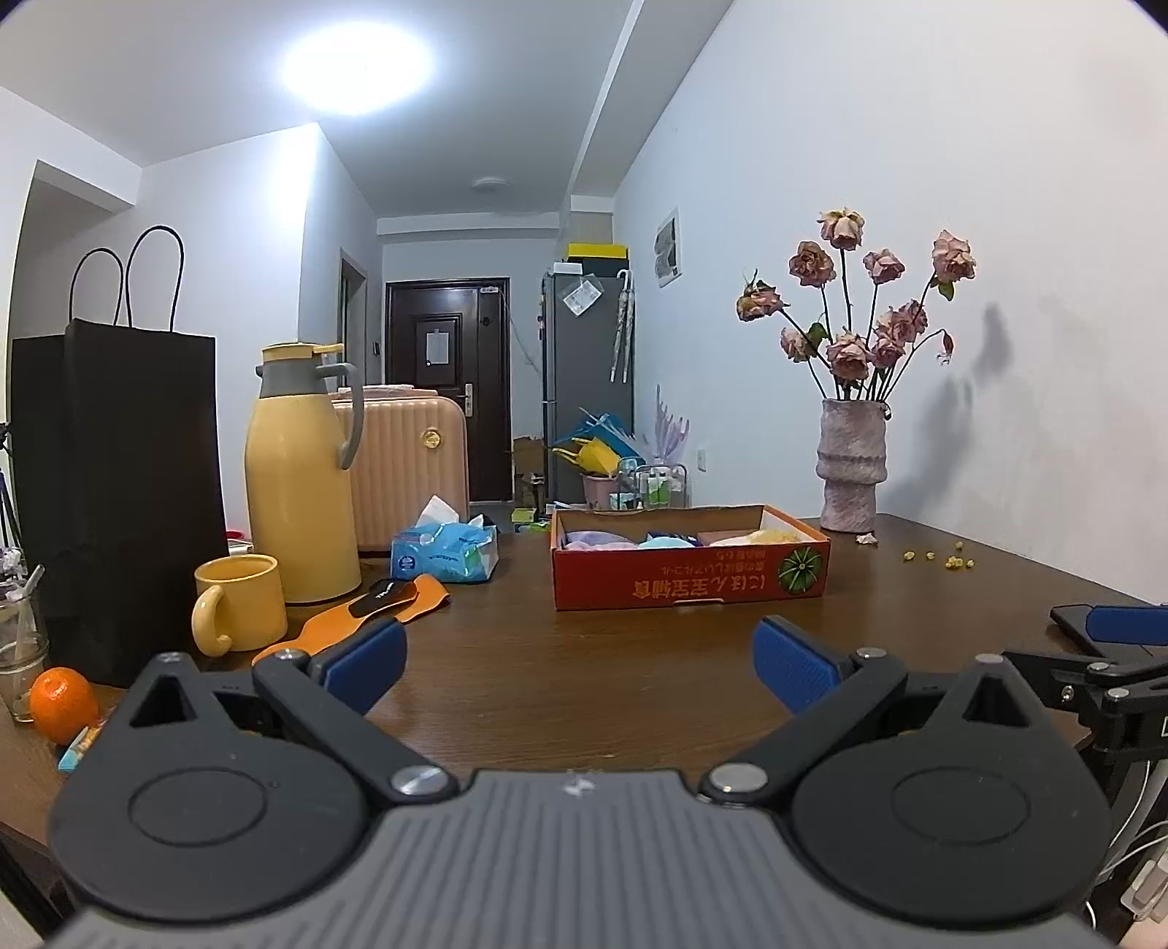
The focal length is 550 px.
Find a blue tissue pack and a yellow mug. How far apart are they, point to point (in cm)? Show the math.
Blue tissue pack: at (447, 552), depth: about 68.3 cm
Yellow mug: at (237, 611), depth: about 44.0 cm
Gap across the image: about 16.3 cm
Depth gap = 68.3 - 44.0 = 24.3 cm
Straight-line distance = sqrt(gap across the image^2 + depth gap^2) = sqrt(16.3^2 + 24.3^2) = 29.3 cm
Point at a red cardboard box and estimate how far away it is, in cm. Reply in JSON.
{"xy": [760, 571], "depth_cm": 59.4}
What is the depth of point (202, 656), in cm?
42.1
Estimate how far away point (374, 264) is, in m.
4.343
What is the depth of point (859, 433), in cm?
86.3
